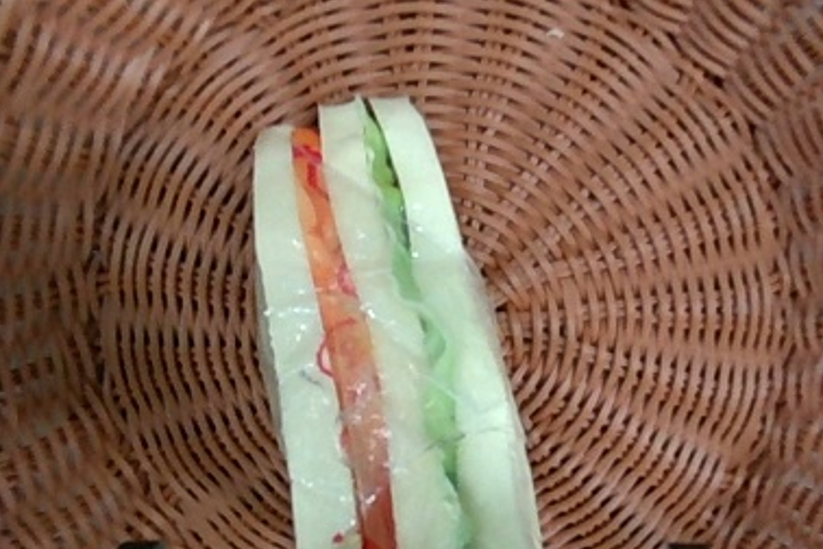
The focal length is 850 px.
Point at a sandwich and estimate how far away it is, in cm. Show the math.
Pixel: (397, 408)
Edge pixels: (278, 426), (508, 388)
Span in the image = sqrt((508 - 278)**2 + (426 - 388)**2) = 233 px
Physical span ~ 5.0 cm
Depth = focal length * physical span / span in the image = 850 * 5.0 / 233 = 18.2 cm
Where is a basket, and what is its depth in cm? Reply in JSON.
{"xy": [763, 190], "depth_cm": 25.8}
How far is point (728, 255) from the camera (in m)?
0.26
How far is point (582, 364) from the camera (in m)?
0.26
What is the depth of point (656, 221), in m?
0.26
